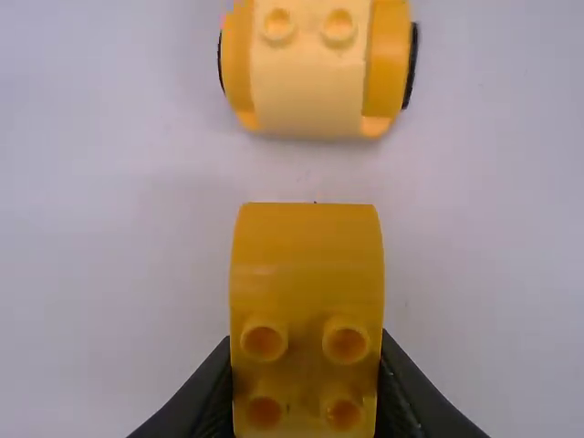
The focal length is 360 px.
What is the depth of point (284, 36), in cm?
9.5
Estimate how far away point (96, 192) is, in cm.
15.0
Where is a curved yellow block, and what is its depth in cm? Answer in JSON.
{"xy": [307, 273], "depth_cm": 7.5}
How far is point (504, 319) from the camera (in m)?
0.131
